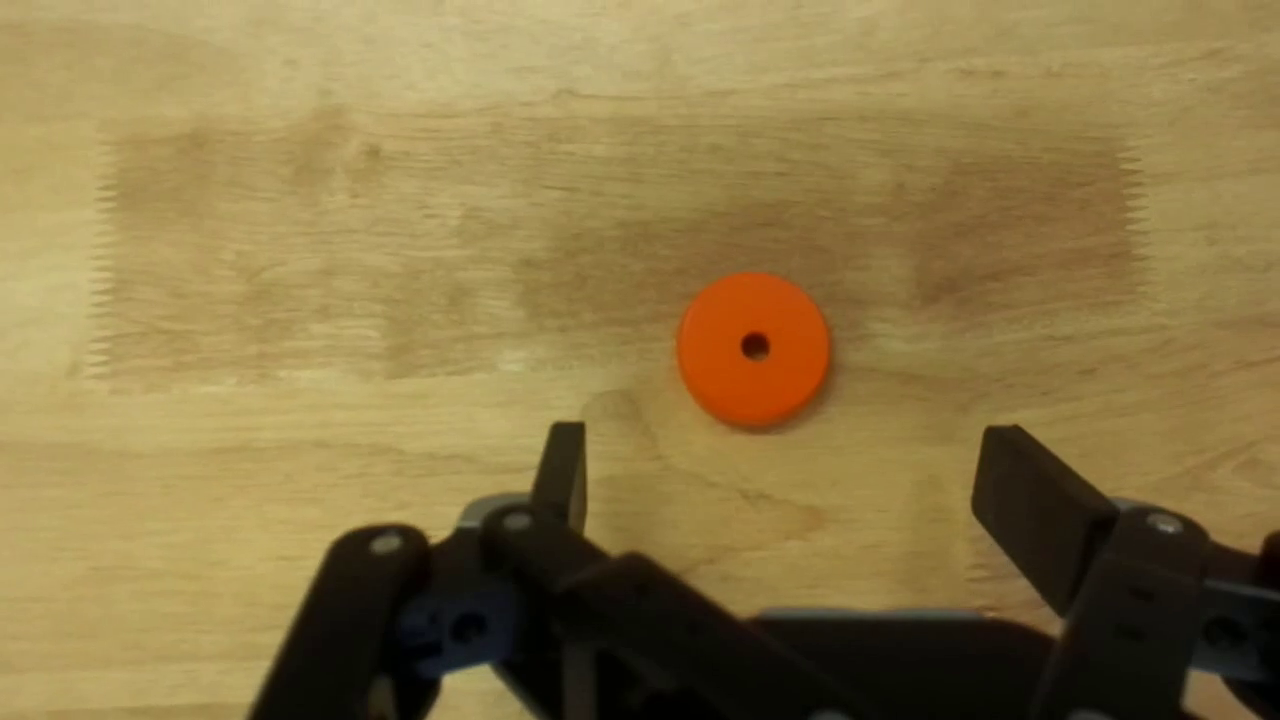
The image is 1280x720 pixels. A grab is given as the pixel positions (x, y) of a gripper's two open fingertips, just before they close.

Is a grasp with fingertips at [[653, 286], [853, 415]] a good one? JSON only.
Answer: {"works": true}

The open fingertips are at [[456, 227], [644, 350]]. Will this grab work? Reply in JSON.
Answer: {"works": false, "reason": "misses"}

